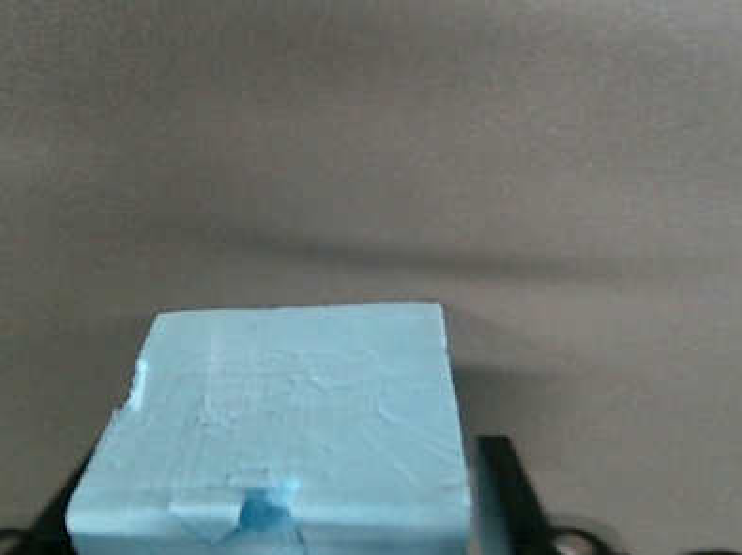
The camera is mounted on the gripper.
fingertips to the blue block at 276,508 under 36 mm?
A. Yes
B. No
B. No
